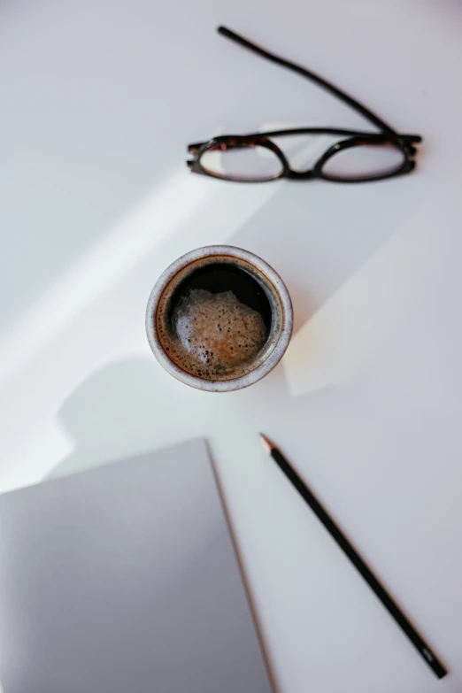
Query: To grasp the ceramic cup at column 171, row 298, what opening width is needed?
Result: 0.078 m
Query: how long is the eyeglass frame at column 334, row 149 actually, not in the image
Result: 0.138 m
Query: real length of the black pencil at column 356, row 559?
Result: 0.173 m
